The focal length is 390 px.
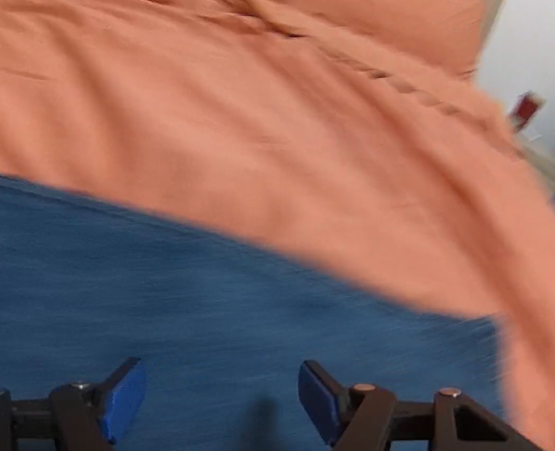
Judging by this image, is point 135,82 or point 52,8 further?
point 52,8

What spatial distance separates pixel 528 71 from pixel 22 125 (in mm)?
1586

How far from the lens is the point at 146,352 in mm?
188

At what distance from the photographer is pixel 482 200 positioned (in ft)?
1.409

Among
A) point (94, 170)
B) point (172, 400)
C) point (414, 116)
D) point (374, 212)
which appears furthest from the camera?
point (414, 116)

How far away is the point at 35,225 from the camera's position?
0.217 meters

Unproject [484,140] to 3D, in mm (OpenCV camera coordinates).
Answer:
(419, -180, 692)

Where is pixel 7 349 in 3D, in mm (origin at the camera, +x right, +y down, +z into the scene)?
(-140, 62, 159)

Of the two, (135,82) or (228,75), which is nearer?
(135,82)

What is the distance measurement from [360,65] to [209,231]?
54.5 centimetres

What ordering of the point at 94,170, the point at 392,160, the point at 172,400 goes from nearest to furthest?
the point at 172,400 < the point at 94,170 < the point at 392,160

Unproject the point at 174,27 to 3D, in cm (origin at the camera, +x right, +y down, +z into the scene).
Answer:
(-14.7, -30.8, 52.6)

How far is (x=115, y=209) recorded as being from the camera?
24.7 cm

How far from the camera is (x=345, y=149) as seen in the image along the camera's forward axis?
414mm

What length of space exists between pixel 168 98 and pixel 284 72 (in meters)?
0.207

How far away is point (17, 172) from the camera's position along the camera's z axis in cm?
24.6

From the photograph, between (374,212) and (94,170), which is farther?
(374,212)

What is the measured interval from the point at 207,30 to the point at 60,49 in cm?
23.5

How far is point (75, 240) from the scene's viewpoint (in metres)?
0.222

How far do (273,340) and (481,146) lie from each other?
60.8 centimetres

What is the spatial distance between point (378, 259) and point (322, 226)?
0.053m

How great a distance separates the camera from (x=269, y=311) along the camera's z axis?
0.760 feet

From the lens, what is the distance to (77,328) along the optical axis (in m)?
0.184
